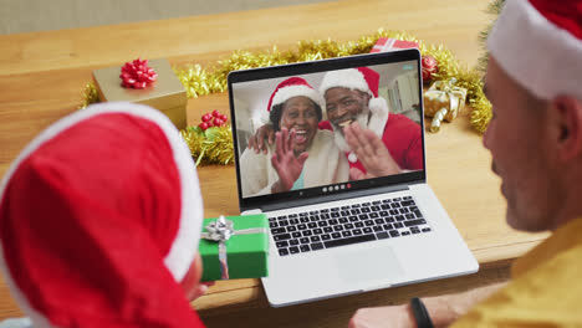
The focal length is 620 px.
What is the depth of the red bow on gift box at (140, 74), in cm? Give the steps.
Edges: (119, 74), (157, 74)
Real span ≈ 8.2 cm
Span in pixels = 157 - 119 = 38 px
Depth = focal length · real span / span in pixels = 620 · 8.2 / 38 = 133.8 cm
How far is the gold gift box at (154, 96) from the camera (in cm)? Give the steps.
Edges: (93, 70), (187, 104)
Real span ≈ 21.7 cm
Span in pixels = √((187 - 93)² + (104 - 70)²) = 100 px
Depth = focal length · real span / span in pixels = 620 · 21.7 / 100 = 134.5 cm
